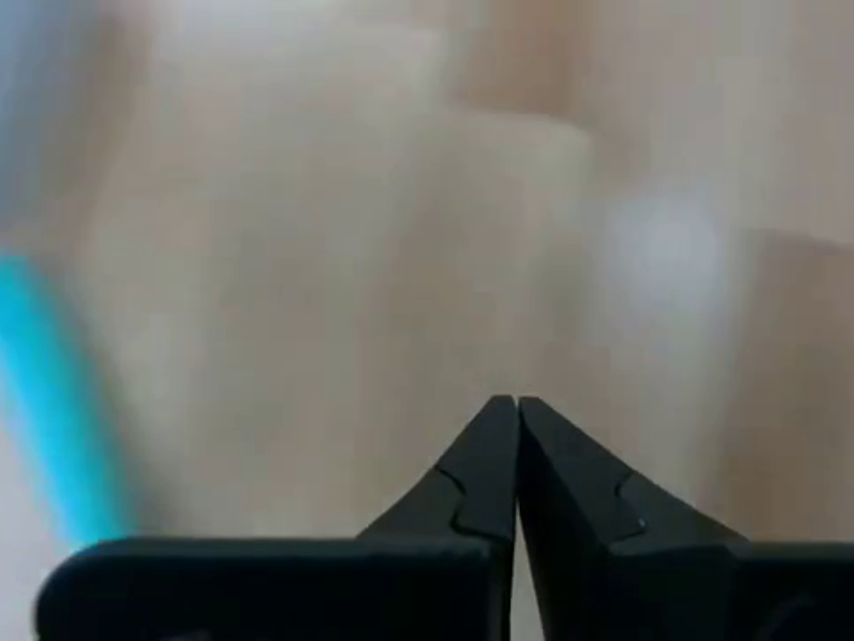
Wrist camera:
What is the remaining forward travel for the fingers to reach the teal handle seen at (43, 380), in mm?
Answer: 42mm
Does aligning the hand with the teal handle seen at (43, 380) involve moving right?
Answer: Nope
